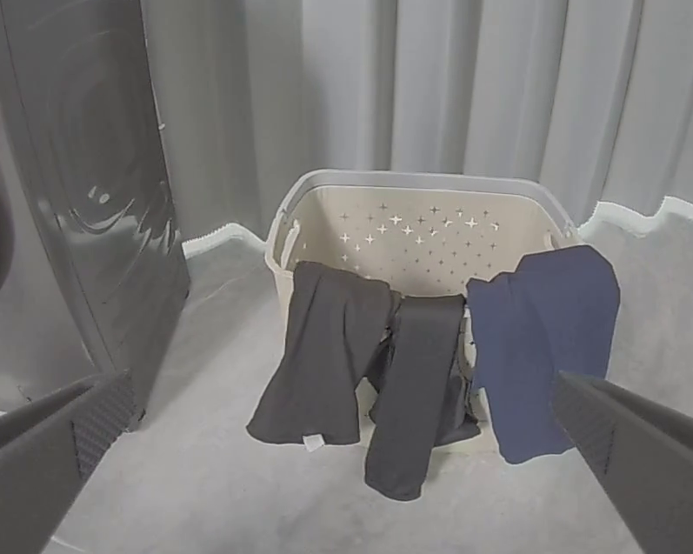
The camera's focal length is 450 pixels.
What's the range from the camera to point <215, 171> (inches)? 40.7 inches.
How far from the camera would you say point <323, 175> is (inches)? 26.5 inches.
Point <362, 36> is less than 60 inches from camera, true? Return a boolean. True
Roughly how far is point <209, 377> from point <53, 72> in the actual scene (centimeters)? 56.7 centimeters.
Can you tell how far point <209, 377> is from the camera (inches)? 31.8 inches.
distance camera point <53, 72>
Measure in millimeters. 412 millimeters.
